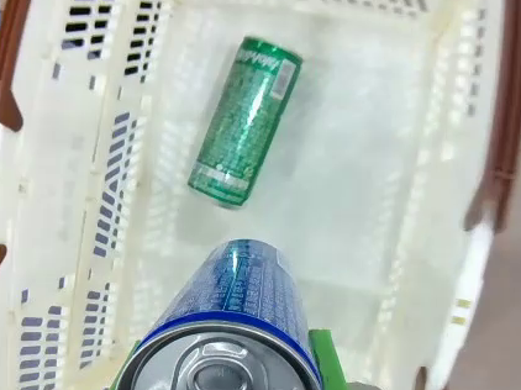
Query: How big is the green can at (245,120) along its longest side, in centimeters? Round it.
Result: Somewhere around 13 centimeters.
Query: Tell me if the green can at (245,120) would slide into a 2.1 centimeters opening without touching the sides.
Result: no
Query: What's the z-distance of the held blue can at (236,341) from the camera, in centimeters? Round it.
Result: Its depth is about 11 centimeters.
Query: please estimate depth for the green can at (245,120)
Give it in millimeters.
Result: I'd say 328 millimeters.
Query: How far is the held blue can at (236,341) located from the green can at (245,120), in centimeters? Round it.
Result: Straight line: 25 centimeters.
